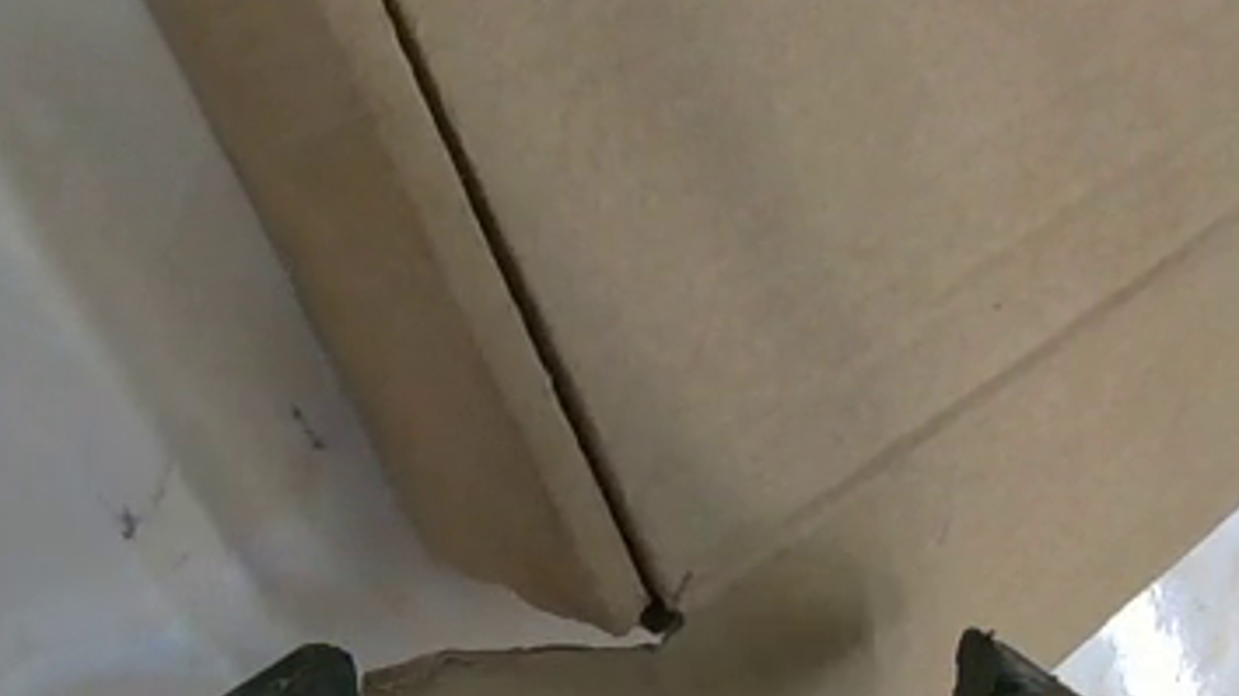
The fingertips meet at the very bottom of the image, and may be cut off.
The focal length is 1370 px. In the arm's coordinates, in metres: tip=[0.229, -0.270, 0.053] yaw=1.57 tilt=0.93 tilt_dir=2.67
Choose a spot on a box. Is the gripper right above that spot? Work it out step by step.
Box: at (852, 131)
Where the gripper would land: (649, 678)
Error right in the picture ≈ 0.015 m
Error up in the picture ≈ 0.058 m
Picture right, in the arm's axes = (cos(yaw), sin(yaw)) = (cos(1.57), sin(1.57)) = (0.001, 1.000)
Picture up, in the arm's axes = (-sin(yaw), cos(yaw)) = (-1.000, 0.001)
Move = error right × picture right + error up × picture up = 0.015 × (0.001, 1.000) + 0.058 × (-1.000, 0.001) = (-0.058, 0.015) m
New position = tip + move = (0.229, -0.270) + (-0.058, 0.015) = (0.171, -0.255) m
Length of the move = √((-0.058)² + 0.015²) = 0.060 m
Lined up (within 0.02 m)? 0.060 ≥ 0.02, so no
